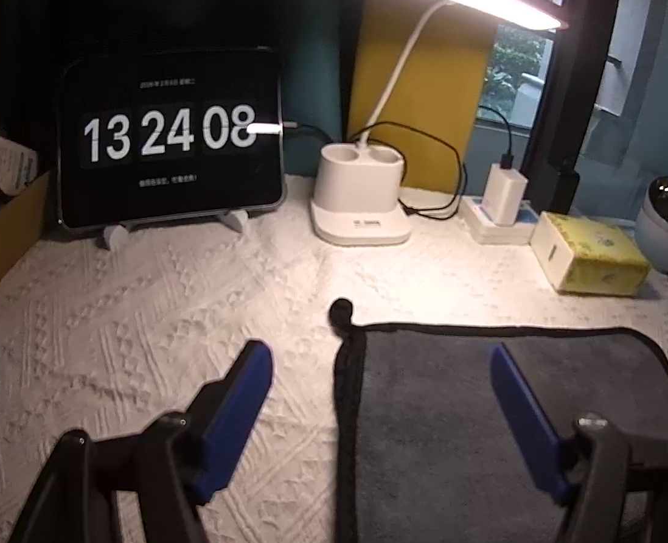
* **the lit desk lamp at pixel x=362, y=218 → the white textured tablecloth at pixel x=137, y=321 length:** 9.7 inches.
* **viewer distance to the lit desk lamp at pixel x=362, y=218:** 15.4 inches.
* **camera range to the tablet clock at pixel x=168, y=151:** 13.4 inches.
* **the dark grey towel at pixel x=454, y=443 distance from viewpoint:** 7.8 inches.
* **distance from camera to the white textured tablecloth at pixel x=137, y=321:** 10.2 inches.
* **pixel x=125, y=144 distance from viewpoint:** 12.6 inches.
